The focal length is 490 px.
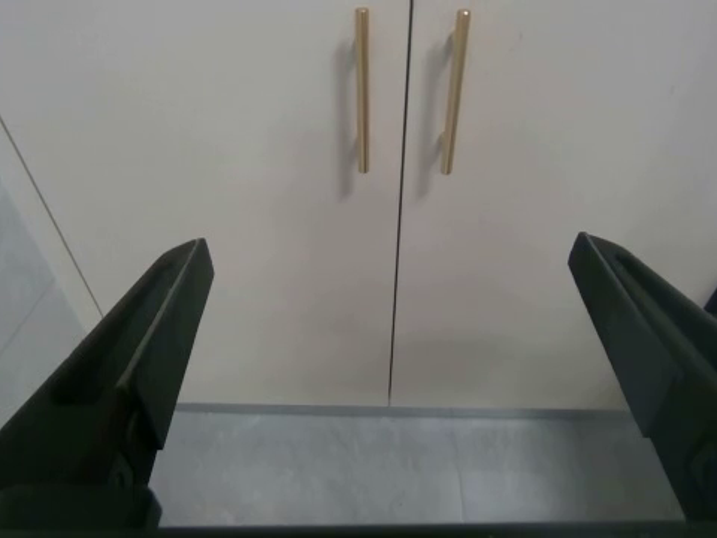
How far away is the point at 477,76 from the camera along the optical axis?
404 millimetres

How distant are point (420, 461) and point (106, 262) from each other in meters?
0.55

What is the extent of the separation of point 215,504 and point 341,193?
0.54 m

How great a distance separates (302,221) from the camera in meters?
0.51

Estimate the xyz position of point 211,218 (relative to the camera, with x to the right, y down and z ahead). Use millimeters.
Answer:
(-153, -52, 506)

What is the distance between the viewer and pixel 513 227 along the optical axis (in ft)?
1.68

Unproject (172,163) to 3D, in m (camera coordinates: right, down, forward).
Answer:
(-0.176, -0.100, 0.461)

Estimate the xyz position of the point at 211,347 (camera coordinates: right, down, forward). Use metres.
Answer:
(-0.198, 0.105, 0.652)

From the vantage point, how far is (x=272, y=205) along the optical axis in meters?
0.49

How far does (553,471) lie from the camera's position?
773 mm

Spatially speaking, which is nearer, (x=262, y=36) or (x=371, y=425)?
(x=262, y=36)

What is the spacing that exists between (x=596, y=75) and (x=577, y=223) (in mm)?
156

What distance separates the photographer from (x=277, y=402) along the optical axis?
74.4 cm

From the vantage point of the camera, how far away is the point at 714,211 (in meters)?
0.49

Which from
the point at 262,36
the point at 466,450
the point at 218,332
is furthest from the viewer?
the point at 466,450

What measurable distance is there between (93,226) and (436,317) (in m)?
0.40

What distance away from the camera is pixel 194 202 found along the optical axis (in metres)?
0.49

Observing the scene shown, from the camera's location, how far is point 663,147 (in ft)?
1.46

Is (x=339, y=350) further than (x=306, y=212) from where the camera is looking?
Yes

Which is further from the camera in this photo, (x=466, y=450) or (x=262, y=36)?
(x=466, y=450)

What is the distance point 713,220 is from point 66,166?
0.65m

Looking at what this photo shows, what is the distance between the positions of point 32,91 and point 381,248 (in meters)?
0.35

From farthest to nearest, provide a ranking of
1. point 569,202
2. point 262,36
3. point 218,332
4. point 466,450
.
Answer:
point 466,450 → point 218,332 → point 569,202 → point 262,36
